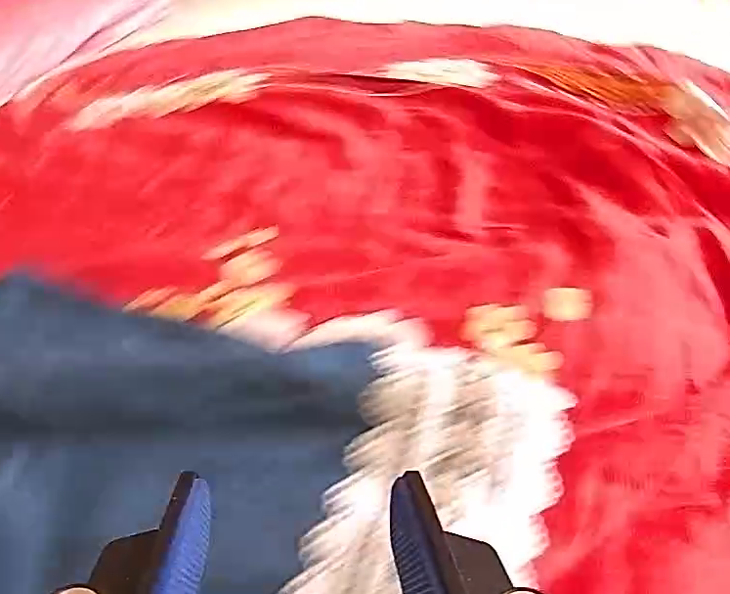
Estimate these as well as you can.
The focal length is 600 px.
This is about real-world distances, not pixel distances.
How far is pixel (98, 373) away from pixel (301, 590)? About 128 mm.
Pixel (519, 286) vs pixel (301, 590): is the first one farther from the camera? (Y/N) Y.
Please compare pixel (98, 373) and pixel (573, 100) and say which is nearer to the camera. Pixel (98, 373).
